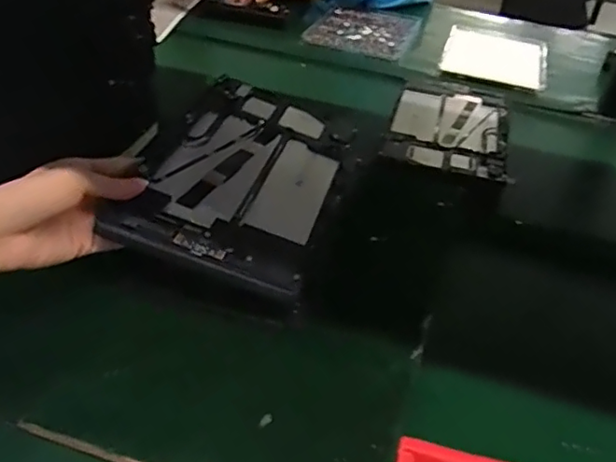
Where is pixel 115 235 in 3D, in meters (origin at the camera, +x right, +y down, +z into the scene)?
(-0.137, 0.003, 0.425)

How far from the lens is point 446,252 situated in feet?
2.068

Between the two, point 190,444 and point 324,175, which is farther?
point 324,175

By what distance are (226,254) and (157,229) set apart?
54 mm

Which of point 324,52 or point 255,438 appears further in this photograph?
point 324,52

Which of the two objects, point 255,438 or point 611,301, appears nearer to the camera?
point 255,438

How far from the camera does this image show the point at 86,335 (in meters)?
0.426

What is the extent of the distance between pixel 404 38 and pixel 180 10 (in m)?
0.409

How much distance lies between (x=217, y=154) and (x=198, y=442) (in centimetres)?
23.7

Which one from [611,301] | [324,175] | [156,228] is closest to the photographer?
[156,228]

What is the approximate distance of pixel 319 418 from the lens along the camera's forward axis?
0.402 meters

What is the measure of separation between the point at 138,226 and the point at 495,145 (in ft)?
1.534

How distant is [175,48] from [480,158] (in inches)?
21.97

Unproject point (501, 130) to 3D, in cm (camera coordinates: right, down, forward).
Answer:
(25.5, -13.3, 74.6)

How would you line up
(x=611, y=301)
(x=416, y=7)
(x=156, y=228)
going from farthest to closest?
(x=416, y=7), (x=611, y=301), (x=156, y=228)

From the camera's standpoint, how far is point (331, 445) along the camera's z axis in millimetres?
389

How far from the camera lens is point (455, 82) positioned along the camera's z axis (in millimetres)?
849

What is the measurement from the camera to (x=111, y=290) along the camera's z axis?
0.438 m

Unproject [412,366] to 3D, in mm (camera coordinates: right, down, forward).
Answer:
(80, 104, 441)

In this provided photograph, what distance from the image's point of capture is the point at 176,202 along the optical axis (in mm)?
453

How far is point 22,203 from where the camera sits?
385 millimetres

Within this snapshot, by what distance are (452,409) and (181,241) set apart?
0.233 metres

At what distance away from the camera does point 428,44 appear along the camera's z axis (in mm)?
1243
